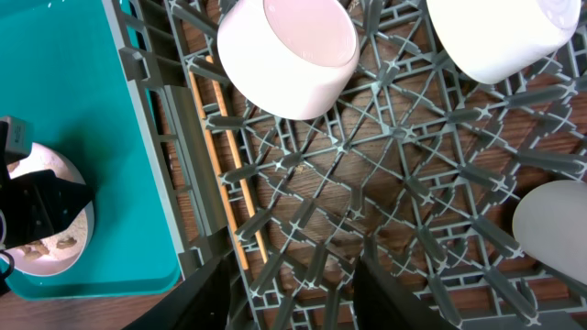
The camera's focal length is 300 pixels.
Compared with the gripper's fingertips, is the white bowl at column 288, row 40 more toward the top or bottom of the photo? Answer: top
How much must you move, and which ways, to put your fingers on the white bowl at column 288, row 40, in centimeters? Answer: left by 0.3 cm / up by 6.3 cm / forward by 15.2 cm
